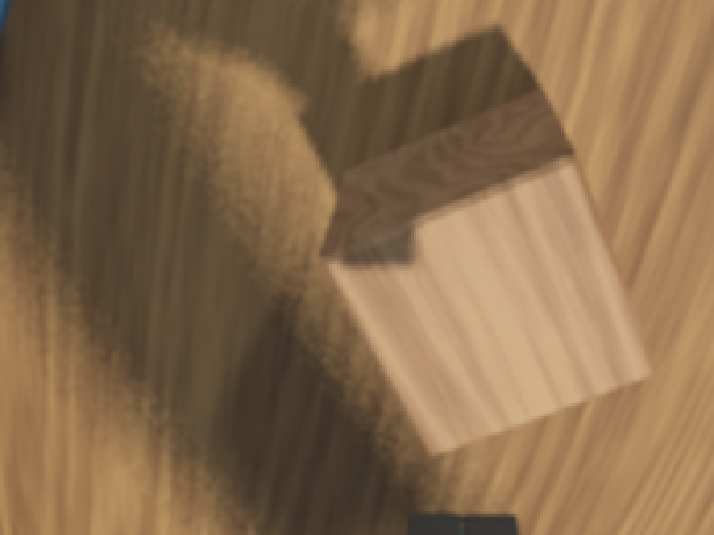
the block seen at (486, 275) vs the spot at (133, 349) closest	The block seen at (486, 275)
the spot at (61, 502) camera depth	0.251 meters
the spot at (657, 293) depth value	0.200 meters
